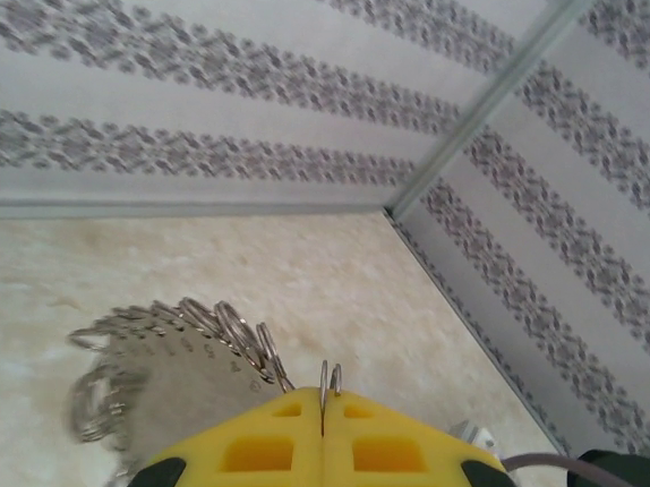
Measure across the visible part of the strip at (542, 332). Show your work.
True size ≈ 6.3 cm
Edge pixels: (533, 341), (560, 318)
Size in the image = √((560 − 533)² + (341 − 318)²) = 35 px
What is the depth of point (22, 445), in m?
0.343
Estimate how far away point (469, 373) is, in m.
0.694
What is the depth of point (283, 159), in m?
0.681
